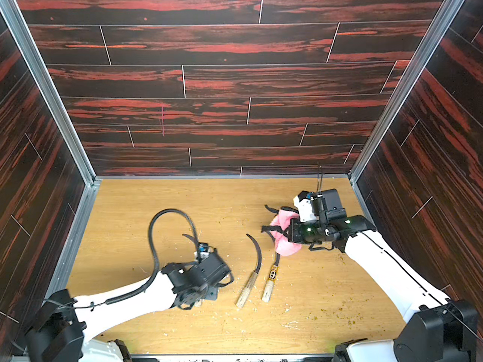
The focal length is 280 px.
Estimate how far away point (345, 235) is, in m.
0.57
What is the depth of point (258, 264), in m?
0.95
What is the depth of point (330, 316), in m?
0.85
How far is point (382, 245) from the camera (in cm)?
53.2
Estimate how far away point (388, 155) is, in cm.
103.0
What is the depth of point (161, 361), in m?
0.79
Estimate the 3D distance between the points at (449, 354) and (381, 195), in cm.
75.4
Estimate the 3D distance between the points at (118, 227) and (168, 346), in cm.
48.1
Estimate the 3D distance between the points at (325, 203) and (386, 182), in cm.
56.0
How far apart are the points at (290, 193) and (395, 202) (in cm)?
37.3
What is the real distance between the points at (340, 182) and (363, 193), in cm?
11.7
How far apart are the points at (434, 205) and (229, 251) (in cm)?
64.1
